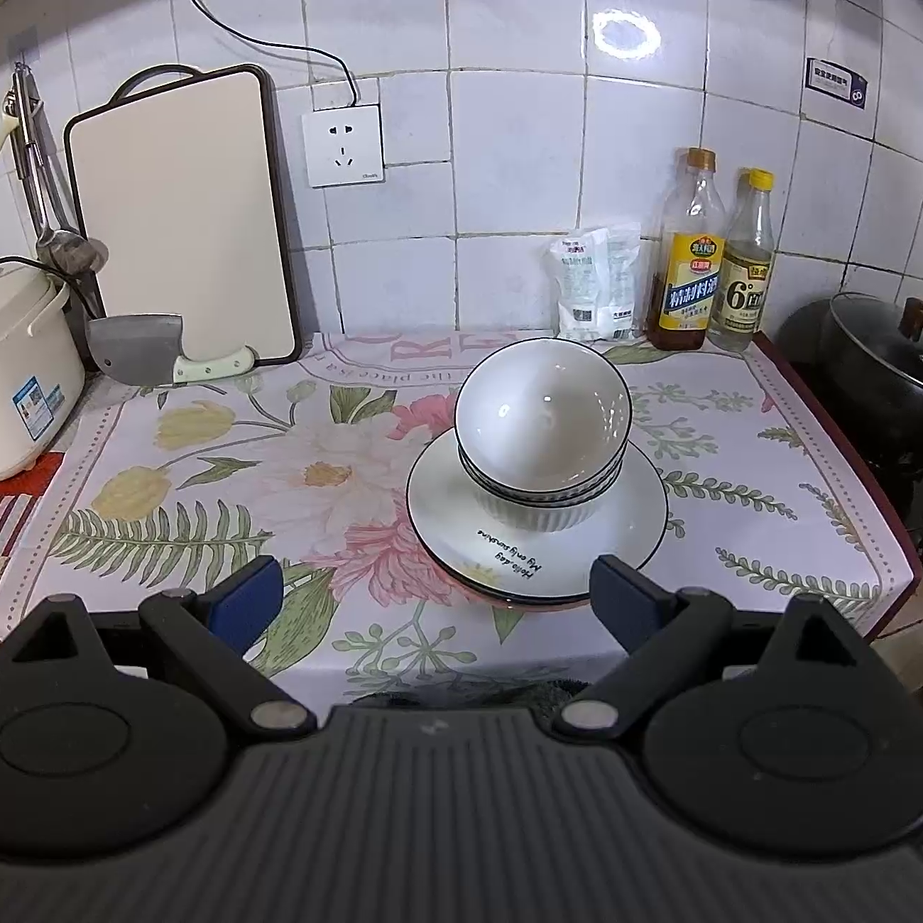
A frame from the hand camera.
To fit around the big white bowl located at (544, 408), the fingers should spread 12.0 centimetres.
